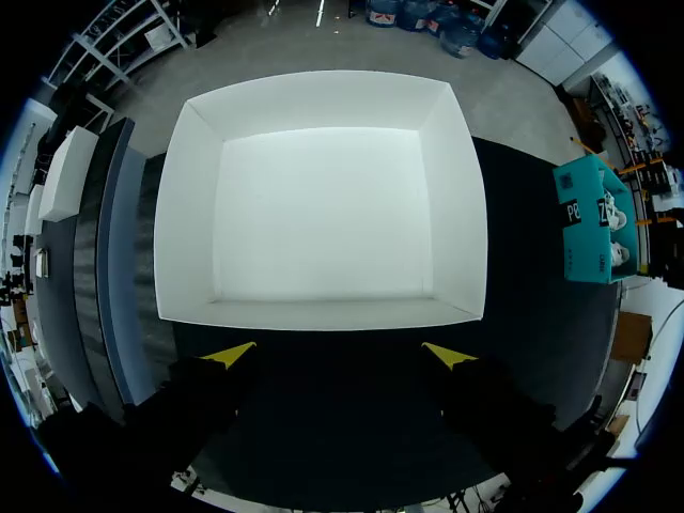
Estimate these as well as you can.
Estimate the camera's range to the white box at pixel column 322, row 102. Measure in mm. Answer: About 276 millimetres.
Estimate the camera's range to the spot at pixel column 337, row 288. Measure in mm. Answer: About 347 millimetres.
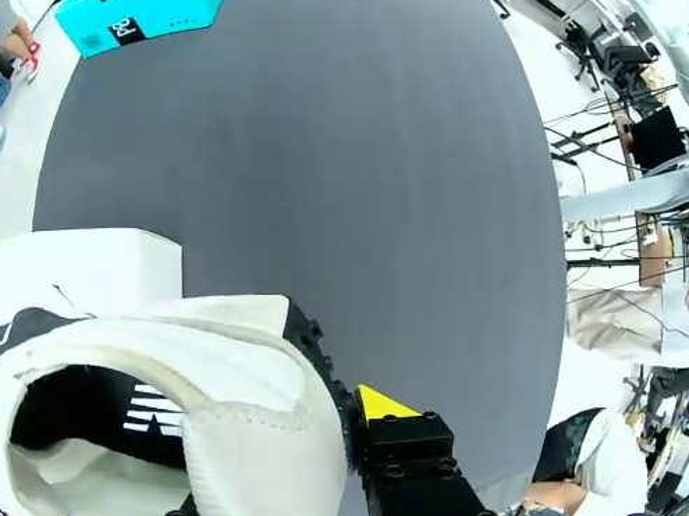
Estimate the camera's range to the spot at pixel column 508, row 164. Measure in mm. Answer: About 459 millimetres.
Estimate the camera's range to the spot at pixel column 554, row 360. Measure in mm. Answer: About 463 millimetres.
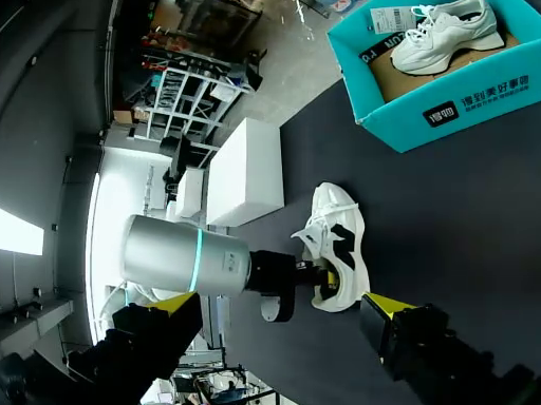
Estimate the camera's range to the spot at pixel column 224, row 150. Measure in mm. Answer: About 858 millimetres.
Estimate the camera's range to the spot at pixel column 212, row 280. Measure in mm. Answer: About 280 millimetres.
